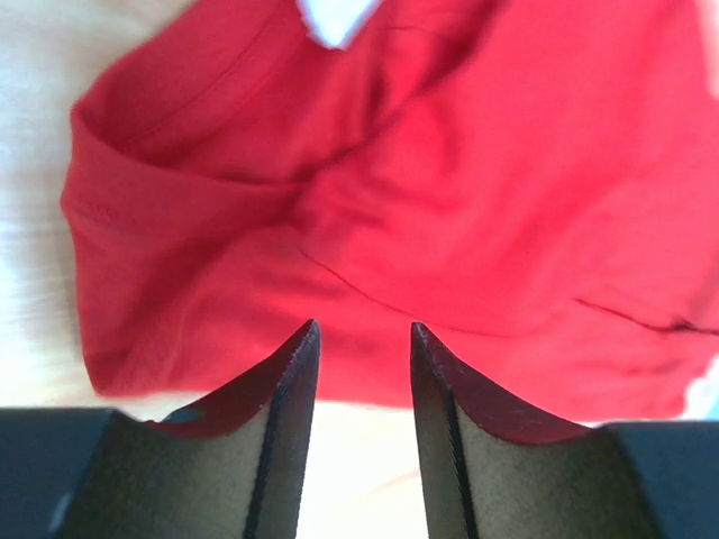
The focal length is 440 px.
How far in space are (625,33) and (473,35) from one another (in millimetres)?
91

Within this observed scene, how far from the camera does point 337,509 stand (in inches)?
10.74

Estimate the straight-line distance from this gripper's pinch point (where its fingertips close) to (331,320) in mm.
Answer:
51

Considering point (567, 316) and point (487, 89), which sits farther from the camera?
point (567, 316)

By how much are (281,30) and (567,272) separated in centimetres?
20.7

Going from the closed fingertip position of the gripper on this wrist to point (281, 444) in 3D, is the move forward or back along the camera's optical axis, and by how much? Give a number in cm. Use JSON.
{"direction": "back", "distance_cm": 6.6}

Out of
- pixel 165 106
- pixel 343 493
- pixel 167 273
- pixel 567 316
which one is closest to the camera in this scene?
pixel 165 106

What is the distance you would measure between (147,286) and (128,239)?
0.020m

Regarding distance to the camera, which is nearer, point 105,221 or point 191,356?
point 105,221

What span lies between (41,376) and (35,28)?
10.7 cm

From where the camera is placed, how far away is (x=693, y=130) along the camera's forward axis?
0.269 m

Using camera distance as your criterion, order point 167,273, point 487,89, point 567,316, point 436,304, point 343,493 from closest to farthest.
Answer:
point 167,273 < point 487,89 < point 436,304 < point 343,493 < point 567,316

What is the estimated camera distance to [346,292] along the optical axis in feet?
0.633

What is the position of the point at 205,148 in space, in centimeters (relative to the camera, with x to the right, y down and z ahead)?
(-5.2, -4.0, 14.0)

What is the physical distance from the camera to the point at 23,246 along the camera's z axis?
0.127 m

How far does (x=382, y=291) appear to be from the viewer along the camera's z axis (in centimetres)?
20.3

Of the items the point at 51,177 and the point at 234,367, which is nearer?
the point at 51,177

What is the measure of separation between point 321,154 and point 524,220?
117mm

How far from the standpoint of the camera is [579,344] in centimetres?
31.4

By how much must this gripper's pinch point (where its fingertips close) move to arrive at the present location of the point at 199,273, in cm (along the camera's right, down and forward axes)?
(-5.8, -2.0, 0.6)

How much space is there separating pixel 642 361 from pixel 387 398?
28.0 cm

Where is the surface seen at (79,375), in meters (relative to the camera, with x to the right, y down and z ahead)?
(-0.102, 0.036, 0.153)

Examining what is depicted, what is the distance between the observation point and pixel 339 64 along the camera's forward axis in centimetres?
14.3

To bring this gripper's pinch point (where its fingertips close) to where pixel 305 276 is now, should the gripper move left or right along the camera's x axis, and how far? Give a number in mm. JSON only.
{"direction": "left", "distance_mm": 24}

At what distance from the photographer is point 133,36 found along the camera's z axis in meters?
0.118

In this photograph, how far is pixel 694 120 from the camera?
26.5 centimetres

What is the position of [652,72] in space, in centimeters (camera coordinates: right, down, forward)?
(14.5, -10.2, 22.0)
